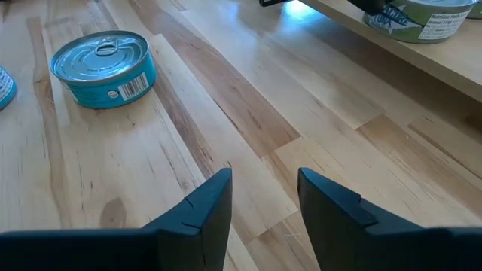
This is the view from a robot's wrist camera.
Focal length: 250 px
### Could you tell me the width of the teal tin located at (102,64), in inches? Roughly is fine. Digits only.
3

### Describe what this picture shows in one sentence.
A dark two-fingered gripper is held over a wooden surface with a few tins around the edges of the view.

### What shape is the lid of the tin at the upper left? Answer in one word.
Round

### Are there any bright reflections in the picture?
Yes, there is a bright, bluish-white glare on the wood near the top.

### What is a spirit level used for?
It is used to check whether a surface is perfectly horizontal or vertical.

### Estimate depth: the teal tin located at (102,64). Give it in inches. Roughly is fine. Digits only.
8

